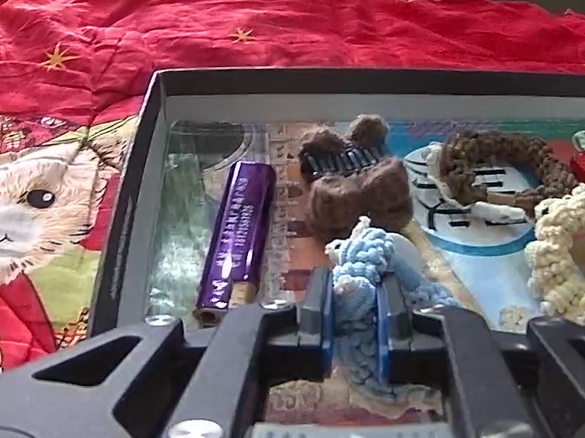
Which is further into the scene, the purple lighter or the red bear-print quilt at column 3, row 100? Reply in plain English.
Answer:
The red bear-print quilt, by depth.
The brown fuzzy hair clip — depth? Reply in plain English.
Answer:
Roughly 21 cm.
Width of the purple lighter please. Reply in plain English.
Answer:
2 cm or so.
Give me the depth of the shallow black tray. Reply in plain English.
Answer:
Close to 28 cm.
